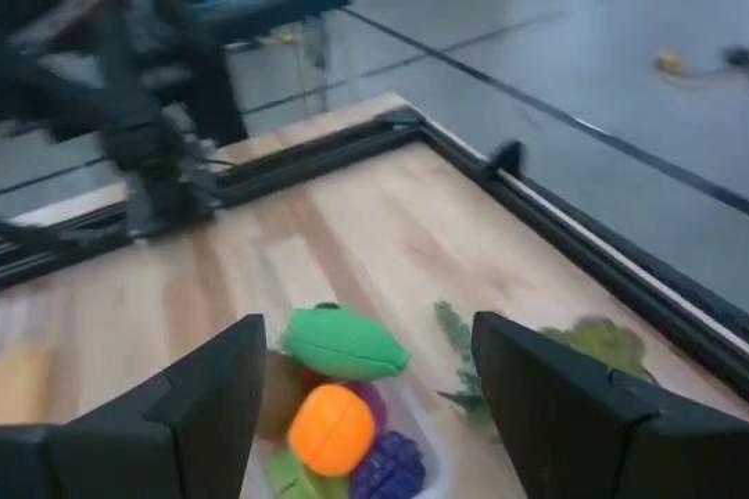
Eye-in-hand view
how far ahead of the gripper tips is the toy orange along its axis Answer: That'd be 12.0 centimetres.
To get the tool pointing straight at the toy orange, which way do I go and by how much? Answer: Correction is 0.8 centimetres left and 13.5 centimetres down.
